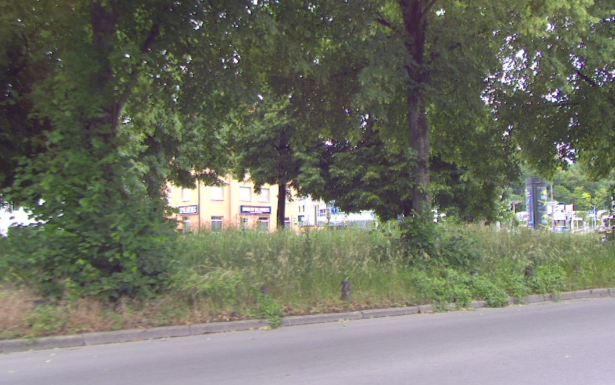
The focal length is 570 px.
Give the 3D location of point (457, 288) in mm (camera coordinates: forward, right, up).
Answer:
(10575, 2711, -1692)

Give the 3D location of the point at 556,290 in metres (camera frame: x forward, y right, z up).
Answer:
(11.95, 5.03, -1.92)

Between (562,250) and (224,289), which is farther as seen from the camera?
(562,250)

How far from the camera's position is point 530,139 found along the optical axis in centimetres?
1931

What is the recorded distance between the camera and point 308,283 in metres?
10.2

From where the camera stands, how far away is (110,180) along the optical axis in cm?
876

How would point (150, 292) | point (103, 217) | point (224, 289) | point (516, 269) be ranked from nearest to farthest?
point (150, 292) < point (103, 217) < point (224, 289) < point (516, 269)

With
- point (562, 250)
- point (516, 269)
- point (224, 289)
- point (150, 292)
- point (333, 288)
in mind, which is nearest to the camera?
point (150, 292)

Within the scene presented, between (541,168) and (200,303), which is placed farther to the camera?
(541,168)

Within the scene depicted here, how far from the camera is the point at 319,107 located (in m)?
16.1

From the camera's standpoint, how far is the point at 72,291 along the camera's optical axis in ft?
24.8

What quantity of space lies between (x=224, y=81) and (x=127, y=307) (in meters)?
4.32

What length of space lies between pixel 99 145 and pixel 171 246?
75.4 inches

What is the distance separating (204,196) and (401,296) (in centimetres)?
5663

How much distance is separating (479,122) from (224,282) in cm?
1249

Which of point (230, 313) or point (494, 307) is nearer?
point (230, 313)

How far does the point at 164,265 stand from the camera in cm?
834

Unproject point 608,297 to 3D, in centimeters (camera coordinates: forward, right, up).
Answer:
(1180, 598, -202)

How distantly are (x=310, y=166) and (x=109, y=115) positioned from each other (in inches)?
786

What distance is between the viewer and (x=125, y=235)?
7.91 meters

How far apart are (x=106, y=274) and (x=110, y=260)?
0.79 feet

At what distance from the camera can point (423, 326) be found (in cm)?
834

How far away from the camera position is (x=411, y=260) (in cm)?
1200
